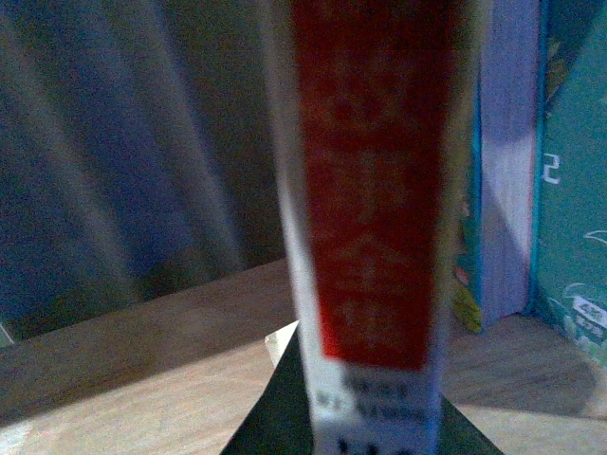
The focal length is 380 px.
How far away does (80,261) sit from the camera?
1.489 feet

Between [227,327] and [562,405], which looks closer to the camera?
[562,405]

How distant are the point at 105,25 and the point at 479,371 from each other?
44.5 cm

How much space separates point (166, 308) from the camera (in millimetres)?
397

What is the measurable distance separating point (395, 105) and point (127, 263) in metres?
0.487

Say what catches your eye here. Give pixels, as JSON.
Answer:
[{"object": "dark blue curtain", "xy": [114, 161]}]

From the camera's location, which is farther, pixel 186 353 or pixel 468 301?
pixel 186 353

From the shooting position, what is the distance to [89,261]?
0.457 meters

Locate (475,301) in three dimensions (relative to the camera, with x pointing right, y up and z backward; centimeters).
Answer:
(10.8, -4.3, -23.5)

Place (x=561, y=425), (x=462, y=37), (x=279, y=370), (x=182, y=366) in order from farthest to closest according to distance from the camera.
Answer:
1. (x=182, y=366)
2. (x=561, y=425)
3. (x=279, y=370)
4. (x=462, y=37)

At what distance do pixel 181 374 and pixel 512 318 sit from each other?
0.794ft

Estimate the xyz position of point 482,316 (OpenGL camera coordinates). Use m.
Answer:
(0.114, -0.053, -0.239)

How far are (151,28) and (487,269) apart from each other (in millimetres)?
387

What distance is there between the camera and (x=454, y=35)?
1.74 inches

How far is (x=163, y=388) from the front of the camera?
28.1 centimetres

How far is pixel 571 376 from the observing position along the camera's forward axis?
20.5cm

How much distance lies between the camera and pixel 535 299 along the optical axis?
0.242 m

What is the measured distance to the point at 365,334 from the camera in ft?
0.185
